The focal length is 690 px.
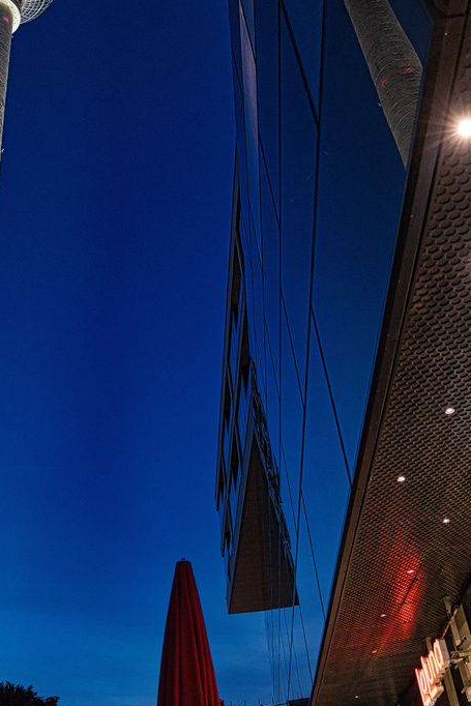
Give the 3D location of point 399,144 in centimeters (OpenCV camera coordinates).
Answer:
(114, -145, 475)

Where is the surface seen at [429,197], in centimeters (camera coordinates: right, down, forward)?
(126, -101, 447)

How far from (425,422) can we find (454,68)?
4049mm

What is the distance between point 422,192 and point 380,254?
108cm

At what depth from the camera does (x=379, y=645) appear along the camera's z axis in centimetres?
1400

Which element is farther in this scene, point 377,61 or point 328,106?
point 328,106

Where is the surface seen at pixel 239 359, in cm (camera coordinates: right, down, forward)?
(15, 21, 2566)

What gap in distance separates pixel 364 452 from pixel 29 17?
189 feet

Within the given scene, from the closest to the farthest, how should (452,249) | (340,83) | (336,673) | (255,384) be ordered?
1. (452,249)
2. (340,83)
3. (336,673)
4. (255,384)

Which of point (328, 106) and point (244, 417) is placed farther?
point (244, 417)

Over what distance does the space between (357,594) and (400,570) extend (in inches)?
36.7

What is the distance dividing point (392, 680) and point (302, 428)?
880 cm

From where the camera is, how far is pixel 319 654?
48.3 feet

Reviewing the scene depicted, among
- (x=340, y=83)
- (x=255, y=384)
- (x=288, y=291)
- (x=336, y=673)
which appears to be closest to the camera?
(x=340, y=83)

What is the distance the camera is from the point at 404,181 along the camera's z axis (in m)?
4.57

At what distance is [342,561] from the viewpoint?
10162 mm

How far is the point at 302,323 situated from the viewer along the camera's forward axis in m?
9.88

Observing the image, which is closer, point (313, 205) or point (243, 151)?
point (313, 205)

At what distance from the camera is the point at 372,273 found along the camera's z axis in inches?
230

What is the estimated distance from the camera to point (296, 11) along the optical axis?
736 cm

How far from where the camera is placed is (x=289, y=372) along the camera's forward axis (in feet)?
41.0

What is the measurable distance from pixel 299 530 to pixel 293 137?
28.1ft

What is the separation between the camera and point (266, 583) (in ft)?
118
